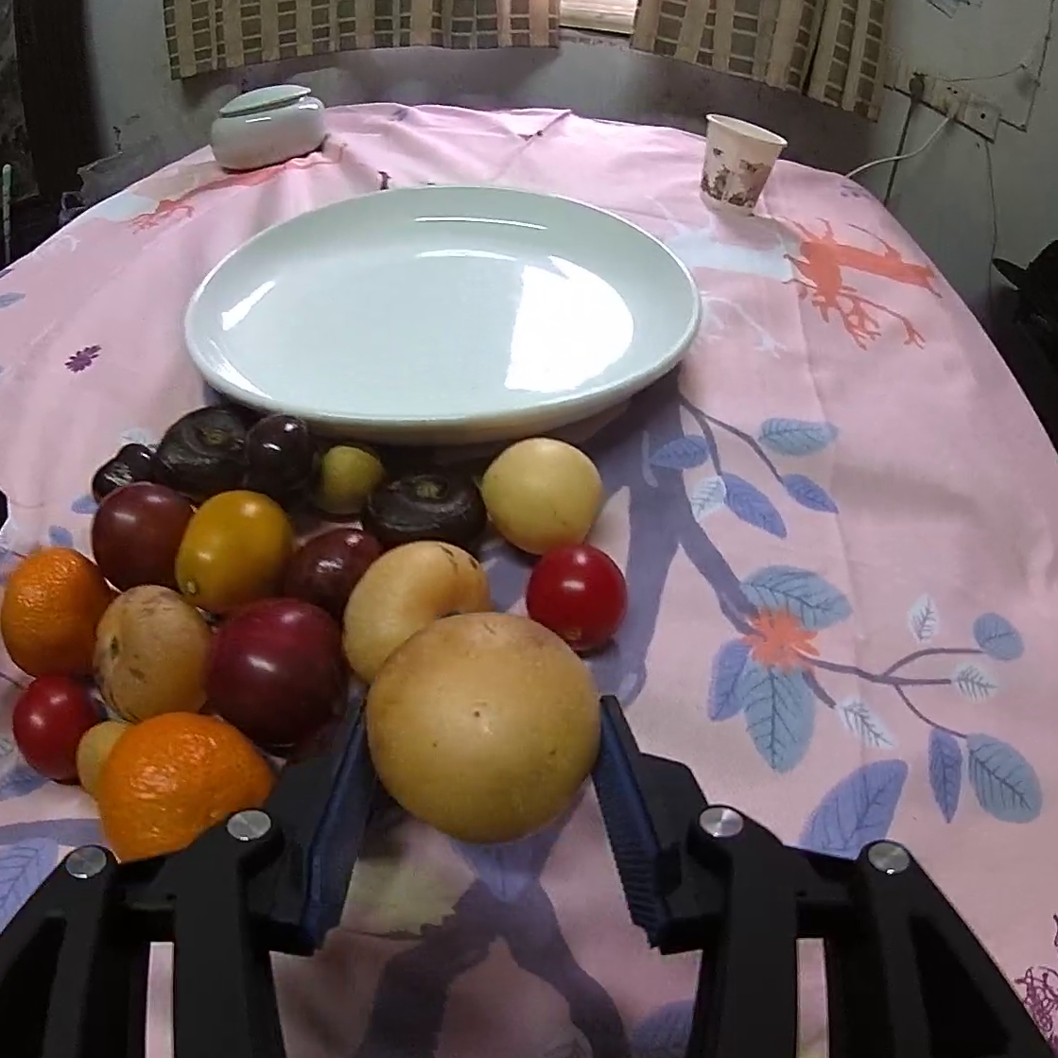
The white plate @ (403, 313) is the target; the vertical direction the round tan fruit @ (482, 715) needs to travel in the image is up.
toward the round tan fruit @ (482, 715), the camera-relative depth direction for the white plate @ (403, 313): closer
